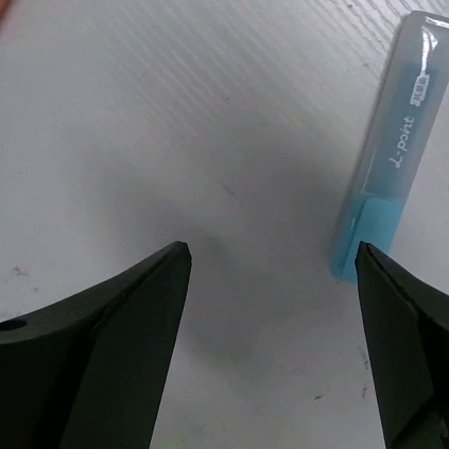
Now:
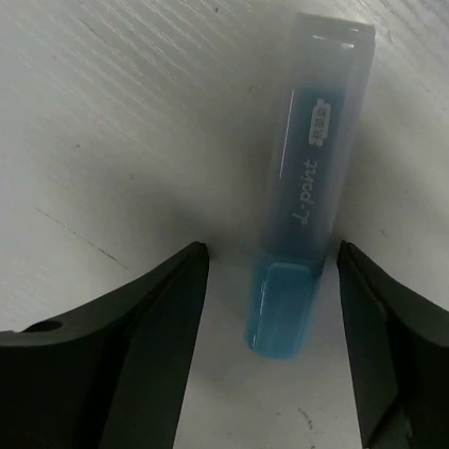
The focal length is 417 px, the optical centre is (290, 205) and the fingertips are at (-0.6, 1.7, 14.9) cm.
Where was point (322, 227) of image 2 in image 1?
[409, 172]
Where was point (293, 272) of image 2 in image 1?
[384, 205]
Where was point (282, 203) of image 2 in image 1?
[383, 149]
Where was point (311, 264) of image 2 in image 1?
[398, 200]
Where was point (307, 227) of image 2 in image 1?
[399, 170]
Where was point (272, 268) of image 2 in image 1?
[366, 201]
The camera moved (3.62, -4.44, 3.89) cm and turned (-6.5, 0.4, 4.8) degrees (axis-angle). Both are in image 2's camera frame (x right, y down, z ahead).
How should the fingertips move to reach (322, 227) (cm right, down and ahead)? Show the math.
In image 1: (409, 172)
Lens distortion: small
Without the rotation = (409, 172) rotated by (6.5, -0.4, -4.8) degrees = (403, 114)
Shift in y = 114 - 227 = -113 px
Pixels from centre = 114 - 205 = -91 px
Depth = (focal length * move down - pixels from centre * move ahead) / shift = (417 * (-4.44) - (-91) * 3.89) / (-113) = (-1851.48 - (-353.99)) / (-113) = -1497.49 / (-113) = 13.3 cm
Right of the camera = (x - centre x) * depth / focal length = (322 - 290) * 13.3 / 417 = 1.0 cm
Down from the camera = (y - centre y) * depth / focal length = (227 - 205) * 13.3 / 417 = 0.7 cm
Offset = (right, down, depth) - fingertips = (1.0, 0.7, 13.3) - (-0.6, 1.7, 14.9) = (1.6, -1.0, -1.6) cm
If I closed now, would that point be between the fingertips? no
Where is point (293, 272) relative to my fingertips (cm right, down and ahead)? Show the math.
In image 1: (384, 205)
Lens distortion: small
Without the rotation = (384, 205) rotated by (6.5, -0.4, -4.8) degrees = (379, 150)
Shift in y = 150 - 272 = -122 px
Pixels from centre = 150 - 205 = -55 px
Depth = (focal length * move down - pixels from centre * move ahead) / shift = (417 * (-4.44) - (-55) * 3.89) / (-122) = (-1851.48 - (-213.95)) / (-122) = -1637.53 / (-122) = 13.4 cm
Right of the camera = (x - centre x) * depth / focal length = (293 - 290) * 13.4 / 417 = 0.1 cm
Down from the camera = (y - centre y) * depth / focal length = (272 - 205) * 13.4 / 417 = 2.2 cm
Offset = (right, down, depth) - fingertips = (0.1, 2.2, 13.4) - (-0.6, 1.7, 14.9) = (0.7, 0.5, -1.5) cm
If I closed now, would that point be between the fingertips? yes
